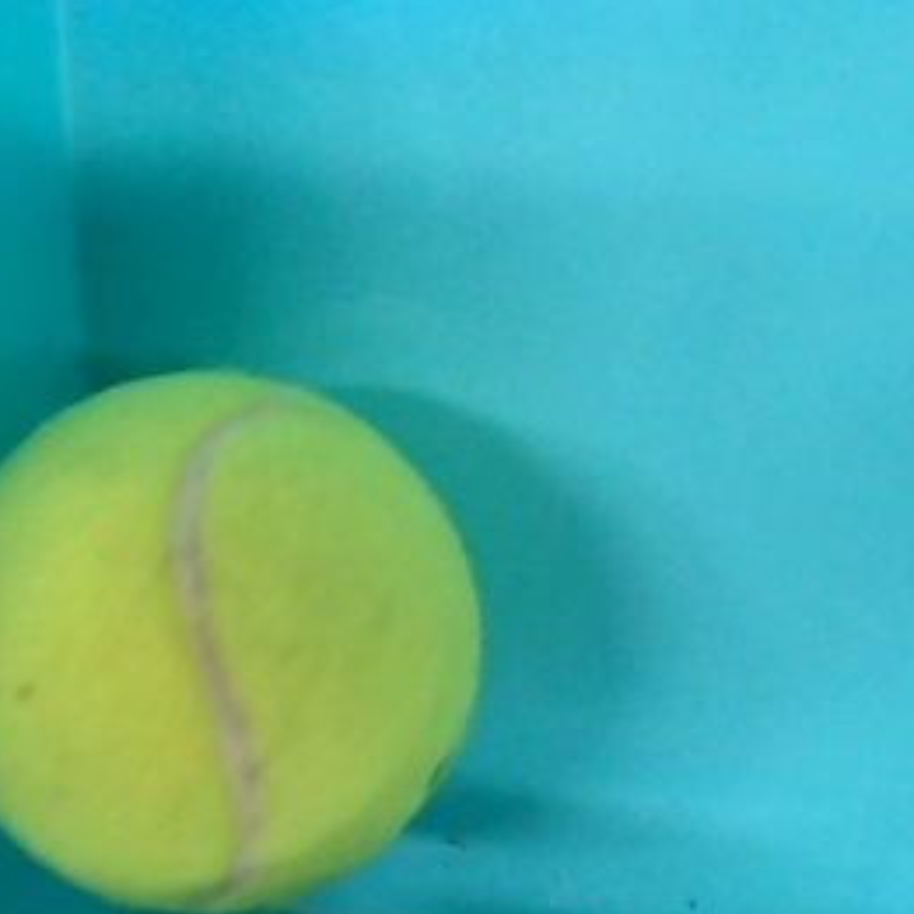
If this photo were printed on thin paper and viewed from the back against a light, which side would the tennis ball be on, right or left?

right

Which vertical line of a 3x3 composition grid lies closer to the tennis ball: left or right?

left

